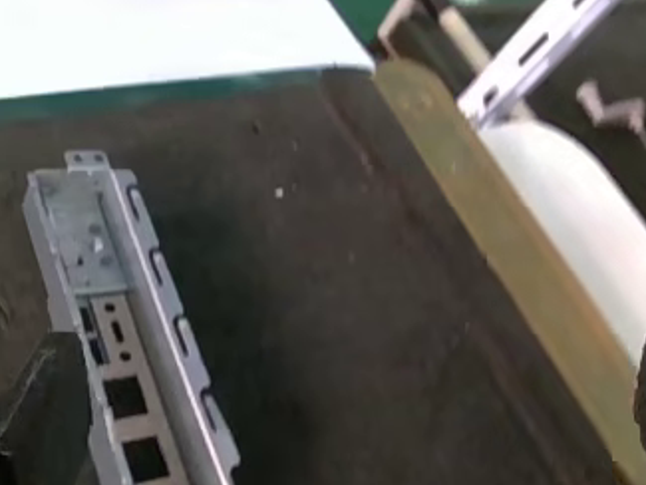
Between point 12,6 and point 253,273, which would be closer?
point 253,273

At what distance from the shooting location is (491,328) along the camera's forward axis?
1.097 feet

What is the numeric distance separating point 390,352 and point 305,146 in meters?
0.094

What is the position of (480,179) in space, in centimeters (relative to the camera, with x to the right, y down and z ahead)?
(6.7, -2.6, 37.3)

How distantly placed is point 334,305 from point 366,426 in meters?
0.048

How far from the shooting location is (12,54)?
0.426 m

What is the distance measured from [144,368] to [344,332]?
8.1cm

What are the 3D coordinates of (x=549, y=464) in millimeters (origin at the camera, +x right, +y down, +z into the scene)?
(81, 80, 306)

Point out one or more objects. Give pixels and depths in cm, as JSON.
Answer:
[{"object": "slim silver-grey metal rail", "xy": [134, 370], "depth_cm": 24.7}, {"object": "brass plate", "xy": [539, 323], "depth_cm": 34.2}]

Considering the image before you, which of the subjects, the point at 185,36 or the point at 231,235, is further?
the point at 185,36

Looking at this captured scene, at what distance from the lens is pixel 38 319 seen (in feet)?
0.847

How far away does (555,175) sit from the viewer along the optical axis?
1.564 feet

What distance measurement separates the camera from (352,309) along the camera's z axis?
1.025 feet

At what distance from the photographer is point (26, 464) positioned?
0.398 feet

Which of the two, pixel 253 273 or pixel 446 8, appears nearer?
pixel 253 273

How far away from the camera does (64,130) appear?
1.006 ft

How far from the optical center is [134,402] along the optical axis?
242 millimetres

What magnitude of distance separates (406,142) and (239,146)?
7.6 cm
